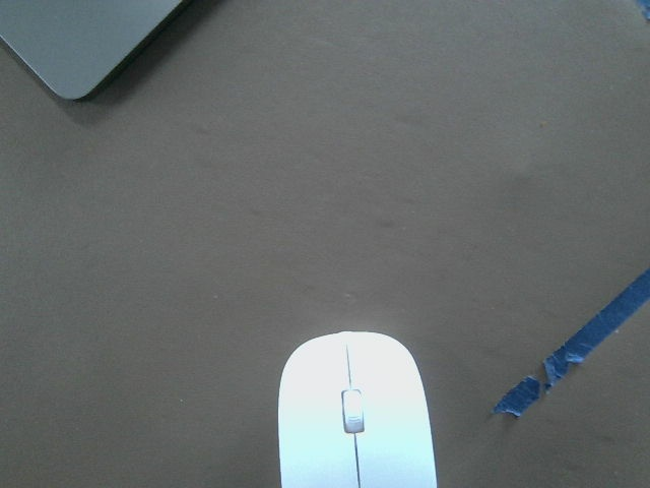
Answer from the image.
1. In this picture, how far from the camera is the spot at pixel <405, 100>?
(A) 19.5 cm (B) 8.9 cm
(A) 19.5 cm
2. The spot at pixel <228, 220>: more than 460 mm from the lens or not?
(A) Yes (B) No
(B) No
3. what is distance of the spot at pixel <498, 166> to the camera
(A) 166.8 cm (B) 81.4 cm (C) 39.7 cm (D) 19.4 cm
(D) 19.4 cm
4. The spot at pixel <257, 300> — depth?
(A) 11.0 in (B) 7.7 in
(B) 7.7 in
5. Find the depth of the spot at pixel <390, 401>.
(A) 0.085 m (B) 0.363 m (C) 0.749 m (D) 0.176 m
(D) 0.176 m
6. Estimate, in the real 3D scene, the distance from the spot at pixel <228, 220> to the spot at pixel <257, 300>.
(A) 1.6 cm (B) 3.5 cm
(B) 3.5 cm
